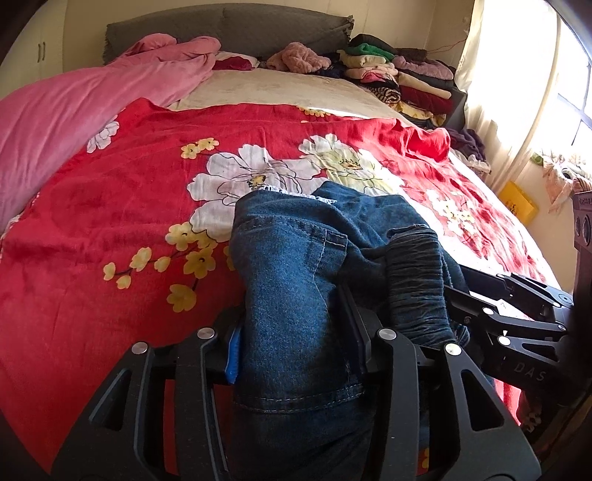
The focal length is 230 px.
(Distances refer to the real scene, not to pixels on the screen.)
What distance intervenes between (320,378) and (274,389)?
0.020 m

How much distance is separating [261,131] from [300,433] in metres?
0.320

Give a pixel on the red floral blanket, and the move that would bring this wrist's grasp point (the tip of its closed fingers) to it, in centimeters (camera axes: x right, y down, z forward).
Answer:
[129, 221], offset (-15.8, -4.9, 4.5)

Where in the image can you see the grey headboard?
(229, 33)

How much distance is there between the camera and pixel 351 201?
0.662 ft

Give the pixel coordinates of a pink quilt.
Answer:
[74,110]

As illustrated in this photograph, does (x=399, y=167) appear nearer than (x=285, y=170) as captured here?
No

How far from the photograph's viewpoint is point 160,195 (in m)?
0.200

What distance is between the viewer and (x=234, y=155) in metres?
0.253

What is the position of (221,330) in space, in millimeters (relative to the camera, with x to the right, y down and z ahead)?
(-29, 37, 82)

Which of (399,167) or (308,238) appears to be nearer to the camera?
(308,238)

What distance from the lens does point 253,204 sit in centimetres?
15.0

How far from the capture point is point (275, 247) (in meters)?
0.117

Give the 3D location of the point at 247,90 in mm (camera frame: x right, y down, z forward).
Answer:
(-168, -509, 666)

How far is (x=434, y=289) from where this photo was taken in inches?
4.17

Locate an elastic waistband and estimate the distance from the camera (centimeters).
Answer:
[418,281], 11.1 centimeters

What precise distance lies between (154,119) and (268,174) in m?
0.342

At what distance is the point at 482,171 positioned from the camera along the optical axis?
108.2 centimetres

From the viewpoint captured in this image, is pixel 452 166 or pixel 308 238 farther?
pixel 452 166

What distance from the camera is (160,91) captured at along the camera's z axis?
44.1 cm

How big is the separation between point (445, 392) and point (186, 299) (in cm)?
15.5
